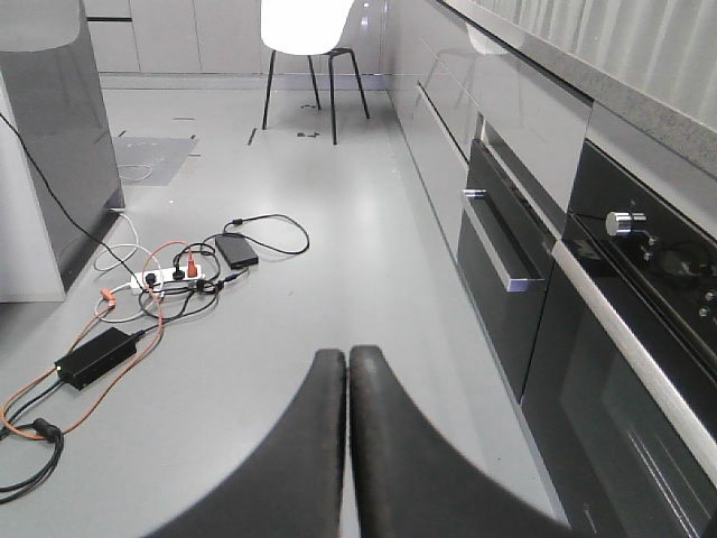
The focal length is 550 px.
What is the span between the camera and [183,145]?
2.880 m

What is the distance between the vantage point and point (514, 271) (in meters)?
1.122

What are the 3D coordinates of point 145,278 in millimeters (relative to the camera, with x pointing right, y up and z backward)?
(-624, -102, -1738)

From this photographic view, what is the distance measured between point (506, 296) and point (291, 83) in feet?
9.586

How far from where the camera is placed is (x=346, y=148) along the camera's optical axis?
2875 millimetres

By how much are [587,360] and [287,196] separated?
1.665m

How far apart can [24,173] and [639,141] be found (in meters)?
1.458

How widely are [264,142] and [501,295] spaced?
192.6cm

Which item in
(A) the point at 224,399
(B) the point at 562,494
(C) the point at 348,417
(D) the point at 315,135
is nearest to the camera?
(C) the point at 348,417

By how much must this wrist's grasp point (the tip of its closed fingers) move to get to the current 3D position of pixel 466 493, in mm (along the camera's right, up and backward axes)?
(14, 1, 54)

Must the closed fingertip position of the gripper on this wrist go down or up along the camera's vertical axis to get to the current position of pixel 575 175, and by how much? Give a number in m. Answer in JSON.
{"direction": "up", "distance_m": 0.141}

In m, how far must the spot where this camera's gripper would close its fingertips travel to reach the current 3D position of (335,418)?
0.034

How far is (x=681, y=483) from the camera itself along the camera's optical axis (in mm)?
636

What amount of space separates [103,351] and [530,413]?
1.032m

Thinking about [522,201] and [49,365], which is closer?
[522,201]

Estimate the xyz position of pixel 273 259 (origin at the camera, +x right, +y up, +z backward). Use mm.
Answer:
(-246, -47, -1915)

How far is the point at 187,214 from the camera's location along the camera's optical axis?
2196mm

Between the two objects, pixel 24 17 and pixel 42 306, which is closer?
pixel 24 17

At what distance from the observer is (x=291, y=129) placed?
3121mm

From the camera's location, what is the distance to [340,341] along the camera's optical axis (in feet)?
5.064

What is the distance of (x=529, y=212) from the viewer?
1.102m

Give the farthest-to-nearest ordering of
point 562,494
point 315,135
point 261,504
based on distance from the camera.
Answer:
point 315,135
point 562,494
point 261,504

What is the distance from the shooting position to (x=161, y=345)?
1.514 m

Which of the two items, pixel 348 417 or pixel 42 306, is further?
pixel 42 306

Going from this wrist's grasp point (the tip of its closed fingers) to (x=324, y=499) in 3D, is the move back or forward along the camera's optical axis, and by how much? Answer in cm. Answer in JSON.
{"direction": "back", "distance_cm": 5.6}

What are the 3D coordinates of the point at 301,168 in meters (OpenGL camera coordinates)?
(-0.204, 0.367, -2.628)

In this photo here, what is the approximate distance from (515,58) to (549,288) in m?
0.478
